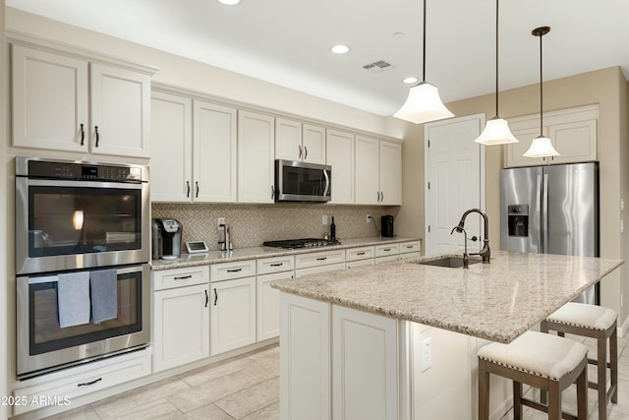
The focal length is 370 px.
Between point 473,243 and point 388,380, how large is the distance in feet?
12.4

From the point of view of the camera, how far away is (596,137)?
12.8 feet

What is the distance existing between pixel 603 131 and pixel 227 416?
4.42 meters

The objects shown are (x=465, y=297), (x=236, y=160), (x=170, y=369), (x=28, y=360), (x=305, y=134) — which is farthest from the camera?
(x=305, y=134)

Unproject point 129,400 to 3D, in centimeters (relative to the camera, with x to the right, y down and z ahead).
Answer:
(-131, 134, 260)

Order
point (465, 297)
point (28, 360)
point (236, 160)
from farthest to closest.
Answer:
point (236, 160), point (28, 360), point (465, 297)

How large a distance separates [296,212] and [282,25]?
2.23 m

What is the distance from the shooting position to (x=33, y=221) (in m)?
2.28

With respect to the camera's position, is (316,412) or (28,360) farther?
(28,360)

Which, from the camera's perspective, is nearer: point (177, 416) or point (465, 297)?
point (465, 297)

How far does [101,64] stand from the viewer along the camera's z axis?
102 inches

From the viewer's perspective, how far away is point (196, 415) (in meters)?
2.40

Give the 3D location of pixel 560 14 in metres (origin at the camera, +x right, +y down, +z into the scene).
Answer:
(1.87, -1.49, 2.80)

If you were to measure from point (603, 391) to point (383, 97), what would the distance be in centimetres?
389

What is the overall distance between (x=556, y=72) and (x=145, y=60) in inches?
165

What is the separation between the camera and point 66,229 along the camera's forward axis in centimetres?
240

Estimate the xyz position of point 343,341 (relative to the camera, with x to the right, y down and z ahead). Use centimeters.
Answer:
(13, 61, 171)

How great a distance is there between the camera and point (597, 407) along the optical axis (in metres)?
2.46

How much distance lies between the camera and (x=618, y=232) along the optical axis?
3.73m

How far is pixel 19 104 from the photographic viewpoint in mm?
2250

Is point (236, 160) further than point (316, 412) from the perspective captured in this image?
Yes

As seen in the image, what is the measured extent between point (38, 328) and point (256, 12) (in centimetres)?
263

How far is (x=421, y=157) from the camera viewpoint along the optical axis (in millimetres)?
5434
